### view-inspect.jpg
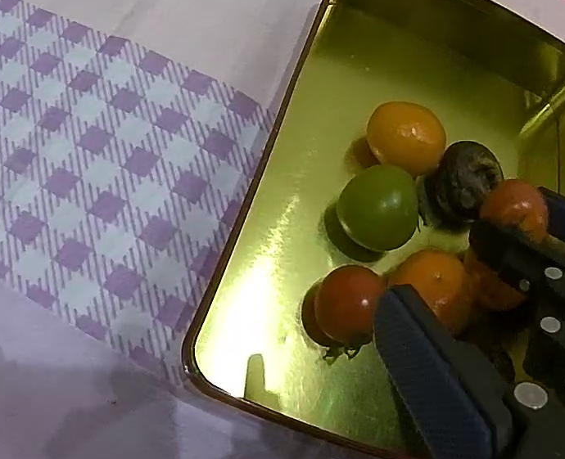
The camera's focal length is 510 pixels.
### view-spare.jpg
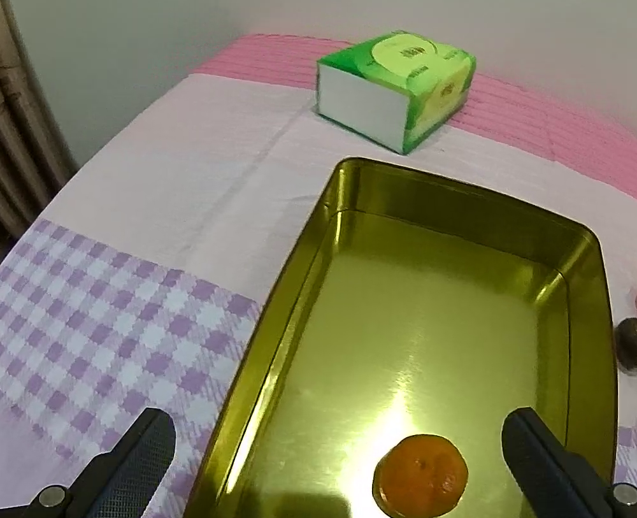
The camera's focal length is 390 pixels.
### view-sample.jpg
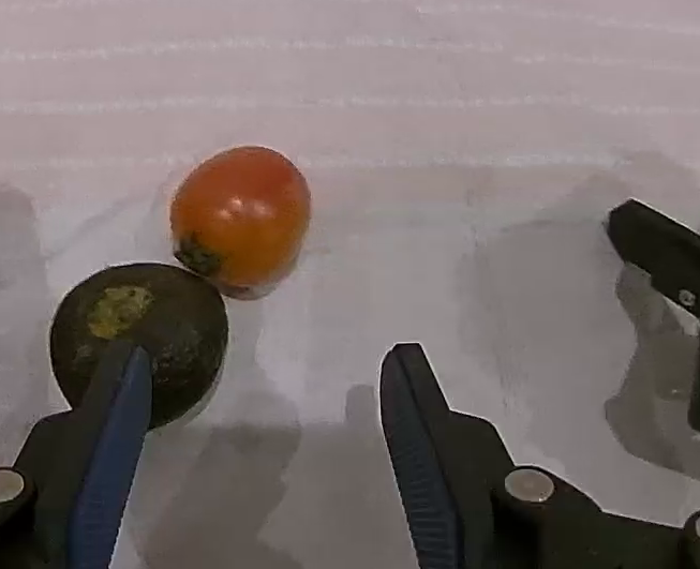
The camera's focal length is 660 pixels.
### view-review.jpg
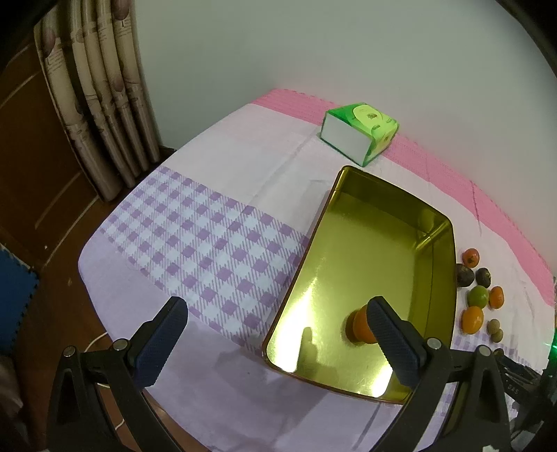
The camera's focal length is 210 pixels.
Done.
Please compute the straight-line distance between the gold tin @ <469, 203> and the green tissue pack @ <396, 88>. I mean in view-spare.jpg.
11.2 centimeters
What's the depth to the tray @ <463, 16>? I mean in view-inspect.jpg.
26.5 centimeters
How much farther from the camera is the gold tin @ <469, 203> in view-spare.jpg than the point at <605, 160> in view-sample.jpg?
3.2 centimeters
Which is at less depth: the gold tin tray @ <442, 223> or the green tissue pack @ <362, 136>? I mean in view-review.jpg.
the gold tin tray
